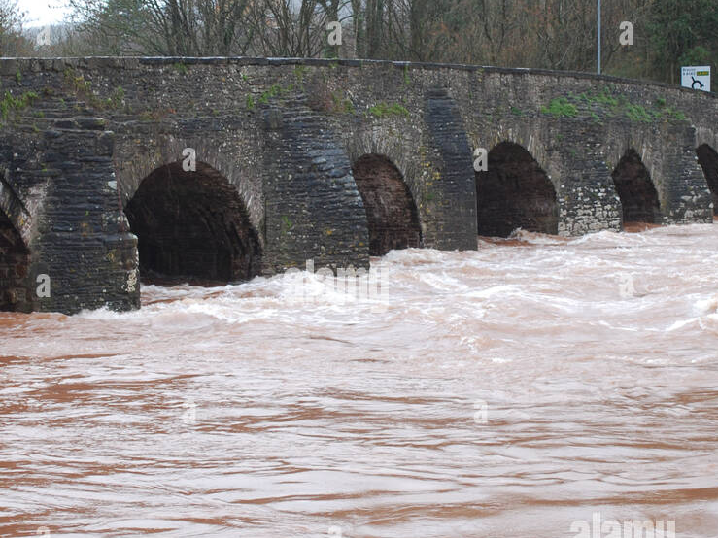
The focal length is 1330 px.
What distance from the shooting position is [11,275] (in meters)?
15.9

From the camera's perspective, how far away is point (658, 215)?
103 ft

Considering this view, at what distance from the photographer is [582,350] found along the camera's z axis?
41.9 ft

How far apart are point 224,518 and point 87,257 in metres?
9.42

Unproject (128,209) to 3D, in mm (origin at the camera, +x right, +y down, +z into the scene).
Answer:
(-3586, -929, 20743)

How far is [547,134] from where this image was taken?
89.9 ft

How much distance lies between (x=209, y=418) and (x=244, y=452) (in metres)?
1.21

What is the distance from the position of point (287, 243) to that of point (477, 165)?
21.6ft

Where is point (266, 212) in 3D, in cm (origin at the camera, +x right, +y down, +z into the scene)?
(-137, -84, 1974)

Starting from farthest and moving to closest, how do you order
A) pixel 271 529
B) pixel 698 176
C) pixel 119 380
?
pixel 698 176 → pixel 119 380 → pixel 271 529

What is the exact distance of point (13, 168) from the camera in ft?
51.0

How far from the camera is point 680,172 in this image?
105 feet

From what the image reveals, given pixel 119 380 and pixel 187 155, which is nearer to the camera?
pixel 119 380

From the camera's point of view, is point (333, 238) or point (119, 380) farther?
point (333, 238)

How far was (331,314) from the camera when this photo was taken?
15.9 meters

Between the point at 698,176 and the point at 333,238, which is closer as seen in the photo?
the point at 333,238

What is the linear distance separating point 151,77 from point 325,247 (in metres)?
4.03

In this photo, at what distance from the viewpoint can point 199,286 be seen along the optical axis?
63.8 ft

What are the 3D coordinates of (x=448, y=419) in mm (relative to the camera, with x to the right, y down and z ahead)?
(644, 1081, 9566)

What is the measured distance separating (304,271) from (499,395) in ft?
31.8

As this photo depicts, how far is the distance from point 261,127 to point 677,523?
13.6 metres

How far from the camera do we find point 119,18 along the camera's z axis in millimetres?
30182

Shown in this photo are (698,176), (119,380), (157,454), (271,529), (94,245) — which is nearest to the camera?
(271,529)
